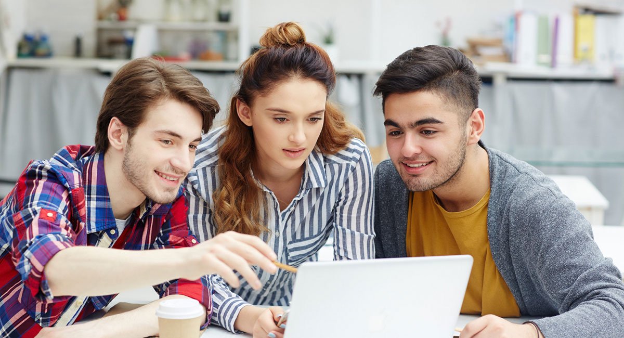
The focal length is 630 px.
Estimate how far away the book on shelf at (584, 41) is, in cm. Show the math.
Edge pixels: (585, 14), (584, 62)
Real size ≈ 31.2 cm
Size in the image = √((585 - 584)² + (62 - 14)²) = 48 px
Distance from the camera = focal length · real size / size in the image = 630 · 31.2 / 48 = 409.5 cm
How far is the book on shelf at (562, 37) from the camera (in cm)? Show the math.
Edge pixels: (563, 13), (562, 67)
Real size ≈ 35.3 cm
Size in the image = √((563 - 562)² + (67 - 13)²) = 54 px
Distance from the camera = focal length · real size / size in the image = 630 · 35.3 / 54 = 411.8 cm
